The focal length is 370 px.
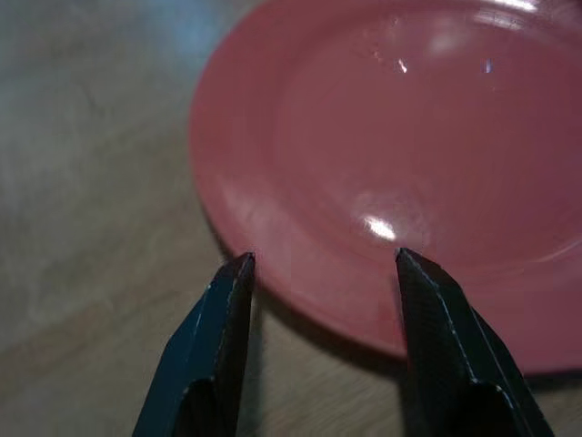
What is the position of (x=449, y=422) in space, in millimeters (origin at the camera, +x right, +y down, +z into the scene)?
(30, 40, 74)

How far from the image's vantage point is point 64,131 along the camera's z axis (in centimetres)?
17.6

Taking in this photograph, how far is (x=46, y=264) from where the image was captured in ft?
0.461

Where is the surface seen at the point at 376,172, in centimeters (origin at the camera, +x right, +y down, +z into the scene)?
(3.0, -1.7, 13.8)

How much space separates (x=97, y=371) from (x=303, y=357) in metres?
0.067

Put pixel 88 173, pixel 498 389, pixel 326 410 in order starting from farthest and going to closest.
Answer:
pixel 88 173
pixel 326 410
pixel 498 389

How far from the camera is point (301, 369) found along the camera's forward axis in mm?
114

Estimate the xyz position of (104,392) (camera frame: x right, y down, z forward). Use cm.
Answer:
(-6.1, 5.5, 11.7)

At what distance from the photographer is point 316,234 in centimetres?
12.4

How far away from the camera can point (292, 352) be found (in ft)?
0.383

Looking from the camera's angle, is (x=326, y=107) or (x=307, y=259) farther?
(x=326, y=107)

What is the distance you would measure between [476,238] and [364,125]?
0.204ft

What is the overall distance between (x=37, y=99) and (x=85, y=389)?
0.152 metres

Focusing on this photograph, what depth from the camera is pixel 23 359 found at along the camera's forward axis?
124mm

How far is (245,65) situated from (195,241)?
82 mm

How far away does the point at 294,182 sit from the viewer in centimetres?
14.0

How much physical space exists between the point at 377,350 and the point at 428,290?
0.081 feet

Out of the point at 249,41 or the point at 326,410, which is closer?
the point at 326,410

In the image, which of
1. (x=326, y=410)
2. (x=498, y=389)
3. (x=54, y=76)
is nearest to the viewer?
(x=498, y=389)

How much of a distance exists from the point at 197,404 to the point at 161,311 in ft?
0.227

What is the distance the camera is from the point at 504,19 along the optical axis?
0.177 metres

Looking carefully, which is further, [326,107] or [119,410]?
[326,107]

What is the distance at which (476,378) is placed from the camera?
65 mm
